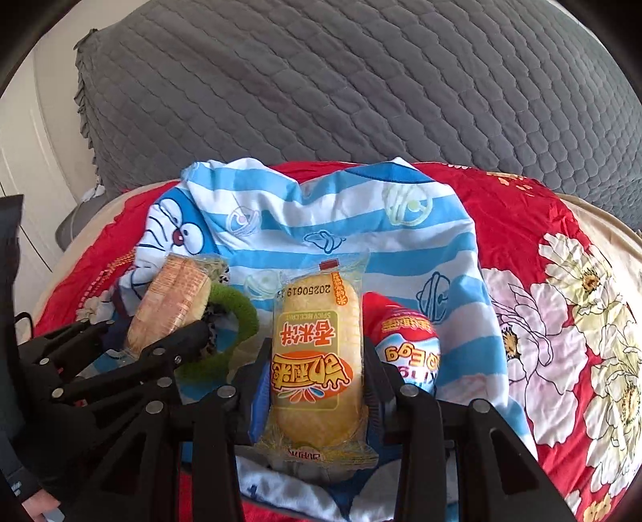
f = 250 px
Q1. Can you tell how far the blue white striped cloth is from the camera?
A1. 18.3 centimeters.

